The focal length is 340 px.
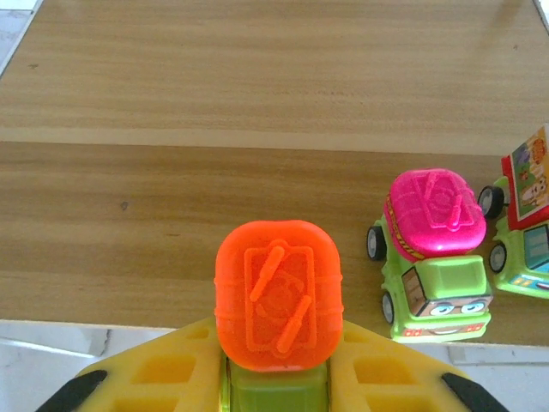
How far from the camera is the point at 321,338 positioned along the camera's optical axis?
0.064 m

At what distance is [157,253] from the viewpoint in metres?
0.130

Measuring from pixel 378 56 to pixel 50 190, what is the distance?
170mm

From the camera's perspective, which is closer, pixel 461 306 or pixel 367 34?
pixel 461 306

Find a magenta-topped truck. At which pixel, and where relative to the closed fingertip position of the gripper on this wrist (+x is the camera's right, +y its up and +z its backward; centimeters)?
(431, 249), offset (4.4, 2.4, -0.3)

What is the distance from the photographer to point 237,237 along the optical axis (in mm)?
69

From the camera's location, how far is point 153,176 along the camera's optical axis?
146mm

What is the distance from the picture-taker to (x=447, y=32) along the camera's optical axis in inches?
7.19

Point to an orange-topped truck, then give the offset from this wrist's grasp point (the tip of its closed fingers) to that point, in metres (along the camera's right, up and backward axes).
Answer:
(278, 296), offset (0.000, 0.019, 0.029)

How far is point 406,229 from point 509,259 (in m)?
0.043

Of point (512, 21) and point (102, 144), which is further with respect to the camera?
point (512, 21)

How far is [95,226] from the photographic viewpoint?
136mm

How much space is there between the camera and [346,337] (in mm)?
79

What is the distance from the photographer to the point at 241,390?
0.214 ft

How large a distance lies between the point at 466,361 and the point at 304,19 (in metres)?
0.268

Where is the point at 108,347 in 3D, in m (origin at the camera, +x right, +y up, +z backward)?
(-0.132, -0.110, -0.267)

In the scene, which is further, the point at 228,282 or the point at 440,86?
the point at 440,86

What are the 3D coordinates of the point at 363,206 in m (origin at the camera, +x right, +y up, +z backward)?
(0.036, 0.001, -0.137)

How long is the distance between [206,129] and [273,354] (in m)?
0.118
